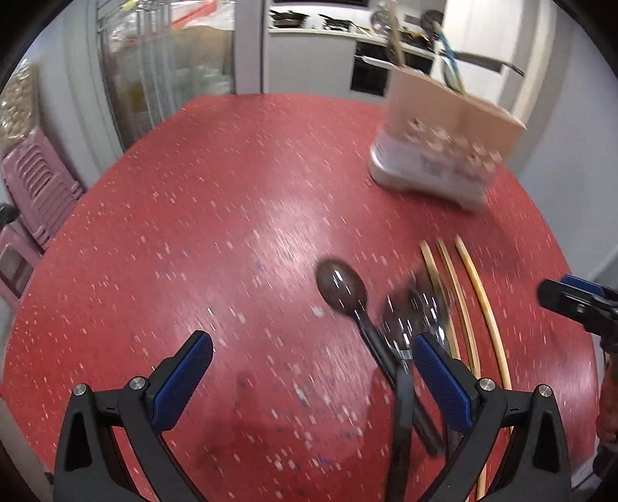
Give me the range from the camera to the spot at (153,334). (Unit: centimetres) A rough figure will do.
approximately 14 centimetres
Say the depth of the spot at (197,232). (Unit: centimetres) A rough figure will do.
approximately 19 centimetres
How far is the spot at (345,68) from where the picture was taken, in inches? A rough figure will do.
approximately 52 inches
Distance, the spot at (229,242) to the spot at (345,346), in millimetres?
approximately 121 millimetres
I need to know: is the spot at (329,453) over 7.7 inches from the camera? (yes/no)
no
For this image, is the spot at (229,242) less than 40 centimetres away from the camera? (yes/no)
yes
